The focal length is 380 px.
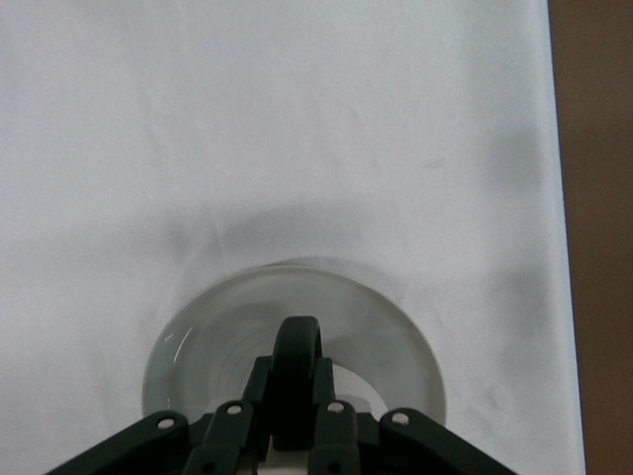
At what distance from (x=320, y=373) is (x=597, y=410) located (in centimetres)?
21.5

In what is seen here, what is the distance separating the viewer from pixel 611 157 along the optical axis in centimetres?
22.1

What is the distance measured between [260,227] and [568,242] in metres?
0.19

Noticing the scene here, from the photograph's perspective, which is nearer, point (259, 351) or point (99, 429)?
point (259, 351)

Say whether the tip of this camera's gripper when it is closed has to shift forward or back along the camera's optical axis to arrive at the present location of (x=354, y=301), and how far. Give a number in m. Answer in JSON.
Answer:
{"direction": "forward", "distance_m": 0.065}

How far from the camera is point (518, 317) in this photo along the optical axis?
237 millimetres

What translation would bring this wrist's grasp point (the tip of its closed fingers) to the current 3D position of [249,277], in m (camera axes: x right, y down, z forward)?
(-0.031, -0.037, 0.067)

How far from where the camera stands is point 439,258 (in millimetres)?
233

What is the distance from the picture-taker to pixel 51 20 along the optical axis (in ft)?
0.72

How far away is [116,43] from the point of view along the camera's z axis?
221 mm

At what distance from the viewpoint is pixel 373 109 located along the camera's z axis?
0.725 ft

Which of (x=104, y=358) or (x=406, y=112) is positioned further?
(x=104, y=358)

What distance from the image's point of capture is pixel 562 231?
0.23 metres

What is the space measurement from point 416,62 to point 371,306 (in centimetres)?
14.3

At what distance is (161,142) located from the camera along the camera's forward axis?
0.749 ft

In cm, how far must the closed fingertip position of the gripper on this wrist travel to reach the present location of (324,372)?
2.6

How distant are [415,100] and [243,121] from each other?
0.10 metres

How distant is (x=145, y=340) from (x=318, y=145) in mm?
166

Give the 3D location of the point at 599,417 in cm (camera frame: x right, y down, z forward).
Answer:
(18.1, 11.5, 24.5)

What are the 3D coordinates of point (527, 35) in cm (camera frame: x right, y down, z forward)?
(11.7, -11.4, 21.2)

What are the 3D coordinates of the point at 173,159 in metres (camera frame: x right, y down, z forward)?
(-0.087, -0.048, 0.230)

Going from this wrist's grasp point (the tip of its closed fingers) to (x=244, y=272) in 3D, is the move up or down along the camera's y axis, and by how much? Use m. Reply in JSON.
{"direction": "up", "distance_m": 0.039}

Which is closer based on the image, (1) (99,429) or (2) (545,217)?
(2) (545,217)

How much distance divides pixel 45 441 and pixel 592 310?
1.219ft

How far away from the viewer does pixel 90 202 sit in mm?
235
